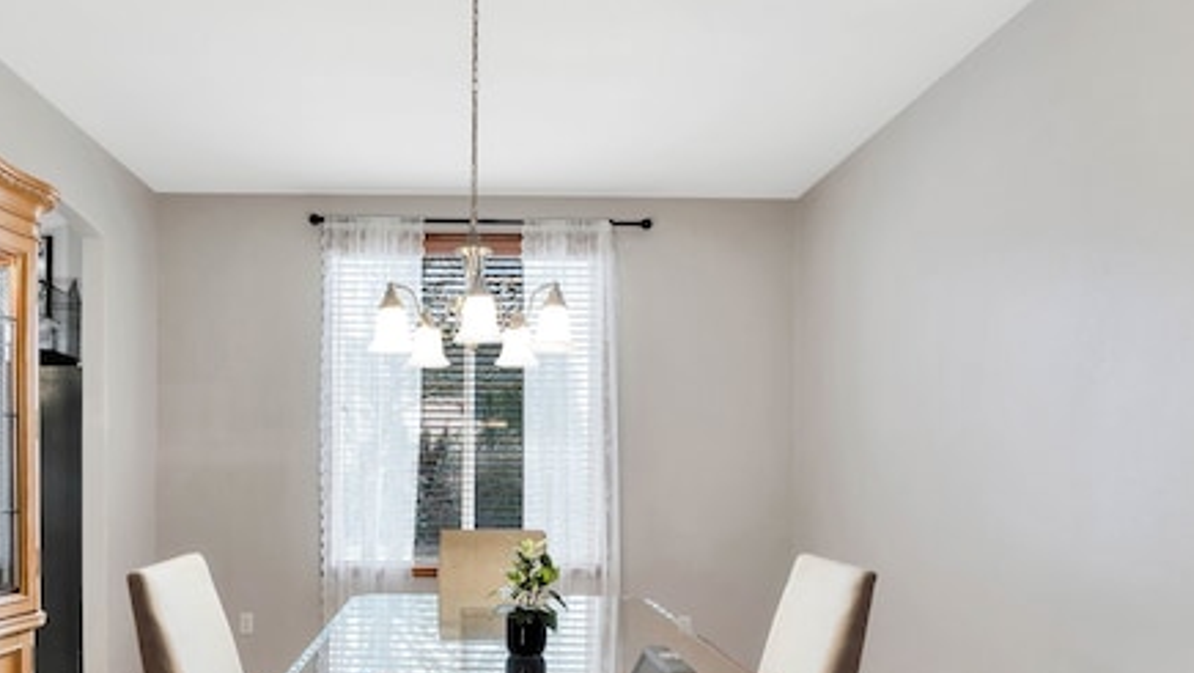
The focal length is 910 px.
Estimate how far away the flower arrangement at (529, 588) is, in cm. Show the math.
Edge pixels: (546, 542), (546, 625)
Physical size ≈ 20.2 cm
Apparent size = 625 - 542 = 83 px
Distance = focal length * physical size / apparent size = 910 * 20.2 / 83 = 221.5 cm
